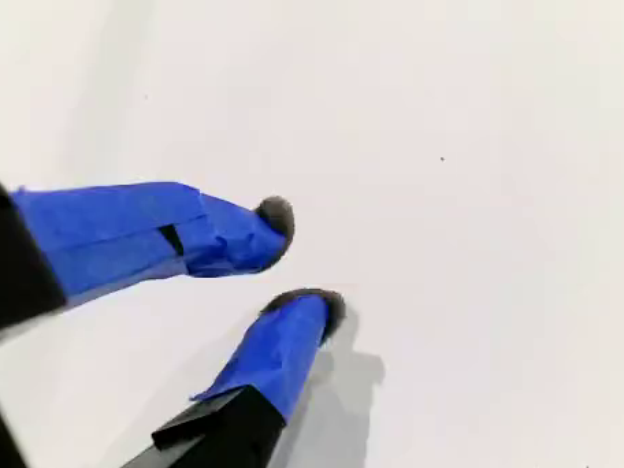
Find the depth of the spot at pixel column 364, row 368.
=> about 6 in
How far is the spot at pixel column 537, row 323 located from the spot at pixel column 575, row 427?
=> about 1 in
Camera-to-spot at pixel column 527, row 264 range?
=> about 5 in
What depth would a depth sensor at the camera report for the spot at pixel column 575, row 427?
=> about 5 in
